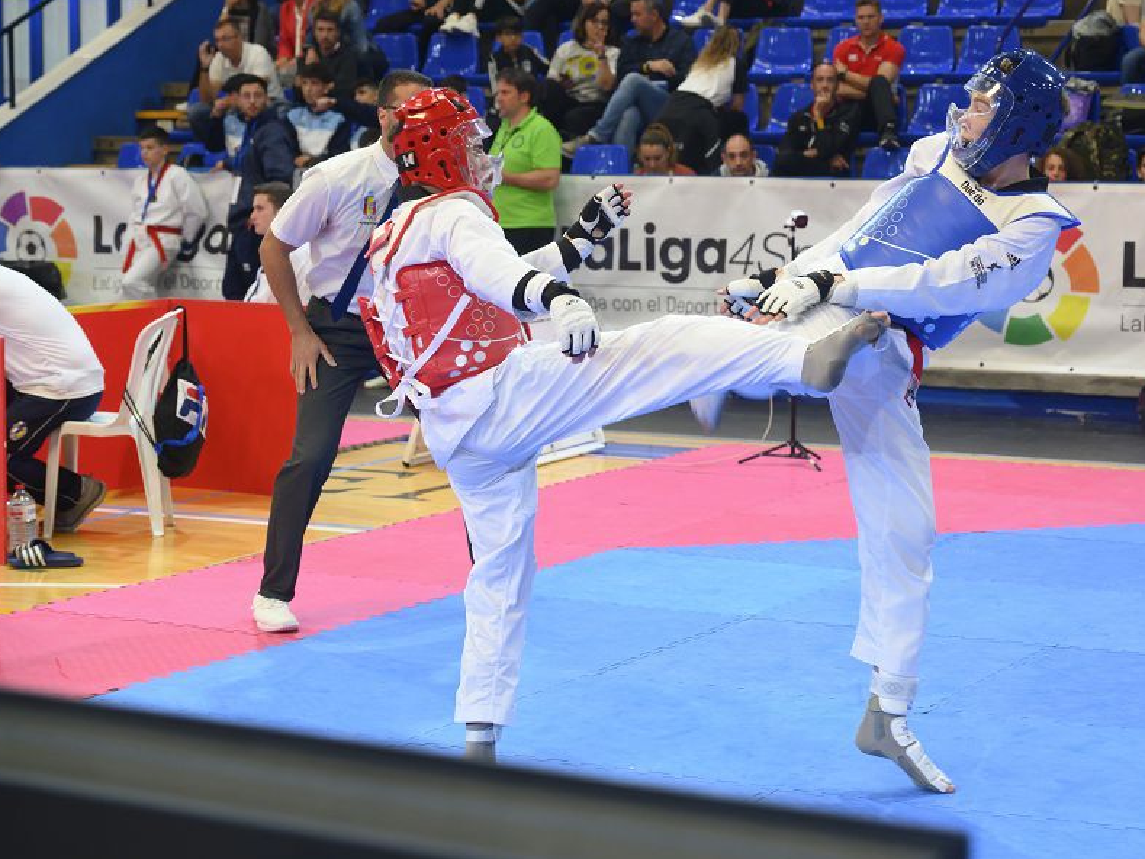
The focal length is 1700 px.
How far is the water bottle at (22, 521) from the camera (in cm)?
728.5
